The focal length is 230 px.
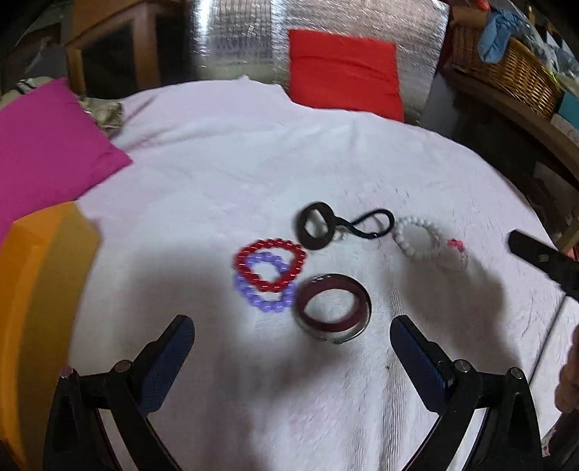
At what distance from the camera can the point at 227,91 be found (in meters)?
0.43

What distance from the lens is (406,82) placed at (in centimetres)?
71.5

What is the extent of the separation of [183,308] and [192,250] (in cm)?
5.8

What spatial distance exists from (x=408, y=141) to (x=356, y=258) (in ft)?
1.27

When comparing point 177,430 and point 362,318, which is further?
point 362,318

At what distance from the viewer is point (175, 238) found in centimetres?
20.4

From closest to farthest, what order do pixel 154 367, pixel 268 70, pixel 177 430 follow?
1. pixel 154 367
2. pixel 177 430
3. pixel 268 70

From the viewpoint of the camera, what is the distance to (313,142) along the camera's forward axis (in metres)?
0.36

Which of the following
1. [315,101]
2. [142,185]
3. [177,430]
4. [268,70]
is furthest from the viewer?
[268,70]

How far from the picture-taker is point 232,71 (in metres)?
0.73

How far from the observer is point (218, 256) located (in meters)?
0.20

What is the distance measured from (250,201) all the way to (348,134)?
271 millimetres

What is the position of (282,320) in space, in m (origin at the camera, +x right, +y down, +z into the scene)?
(-0.005, 0.062, 0.161)

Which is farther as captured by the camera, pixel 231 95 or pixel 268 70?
pixel 268 70

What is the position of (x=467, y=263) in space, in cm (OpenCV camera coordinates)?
(20.1, 2.8, 20.2)

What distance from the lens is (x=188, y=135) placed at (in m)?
0.40

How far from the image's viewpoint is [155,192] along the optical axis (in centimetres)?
25.4

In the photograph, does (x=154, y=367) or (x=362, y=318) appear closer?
(x=154, y=367)

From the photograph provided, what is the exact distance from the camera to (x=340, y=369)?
0.14 meters

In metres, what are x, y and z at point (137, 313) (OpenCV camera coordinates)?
(-0.123, 0.060, 0.149)

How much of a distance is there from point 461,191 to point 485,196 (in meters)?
0.09

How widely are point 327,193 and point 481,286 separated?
8.18 inches

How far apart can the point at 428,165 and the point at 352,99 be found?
393mm
